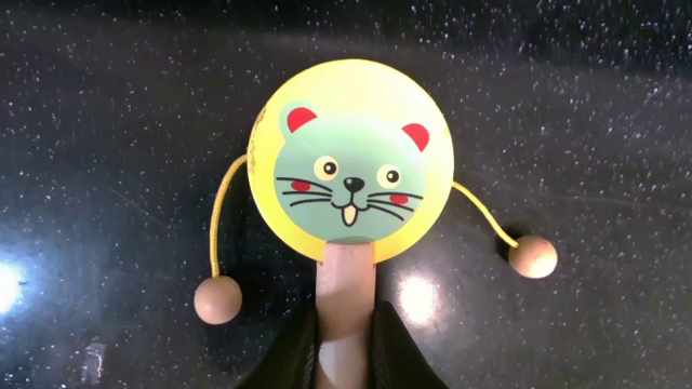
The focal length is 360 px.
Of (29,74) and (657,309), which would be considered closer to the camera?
(29,74)

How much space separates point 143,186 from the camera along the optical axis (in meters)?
0.09

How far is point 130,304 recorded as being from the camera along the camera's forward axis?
0.09m

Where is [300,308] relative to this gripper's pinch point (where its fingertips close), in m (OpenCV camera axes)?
(-0.012, -0.002, -0.009)

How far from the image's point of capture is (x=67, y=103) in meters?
0.08

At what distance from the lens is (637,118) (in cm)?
9.9

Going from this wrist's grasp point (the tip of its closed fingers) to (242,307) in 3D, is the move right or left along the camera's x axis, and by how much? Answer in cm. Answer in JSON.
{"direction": "left", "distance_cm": 2.7}

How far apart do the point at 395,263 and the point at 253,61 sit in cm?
6.3

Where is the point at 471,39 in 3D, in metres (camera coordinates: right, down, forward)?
(0.033, -0.041, 0.091)

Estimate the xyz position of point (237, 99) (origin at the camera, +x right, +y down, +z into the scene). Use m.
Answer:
(-0.026, -0.024, 0.087)

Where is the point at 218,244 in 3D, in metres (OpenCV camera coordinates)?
(-0.032, 0.012, 0.089)

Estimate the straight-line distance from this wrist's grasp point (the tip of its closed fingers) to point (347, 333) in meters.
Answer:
0.02

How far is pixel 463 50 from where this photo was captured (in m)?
0.09

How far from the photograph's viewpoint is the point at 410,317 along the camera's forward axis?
3.81 inches

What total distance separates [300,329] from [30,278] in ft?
0.22

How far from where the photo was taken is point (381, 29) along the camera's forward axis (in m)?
0.09

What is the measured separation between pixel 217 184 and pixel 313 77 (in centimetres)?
3.7

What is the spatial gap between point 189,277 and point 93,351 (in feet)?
0.10

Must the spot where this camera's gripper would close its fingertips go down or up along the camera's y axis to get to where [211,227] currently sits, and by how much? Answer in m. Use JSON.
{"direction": "up", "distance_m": 0.023}

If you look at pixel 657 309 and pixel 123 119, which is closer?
pixel 123 119

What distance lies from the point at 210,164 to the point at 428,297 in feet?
0.22

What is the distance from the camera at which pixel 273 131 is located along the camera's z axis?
0.227 ft

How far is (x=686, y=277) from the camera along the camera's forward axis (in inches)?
4.19

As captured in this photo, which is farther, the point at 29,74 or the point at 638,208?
the point at 638,208
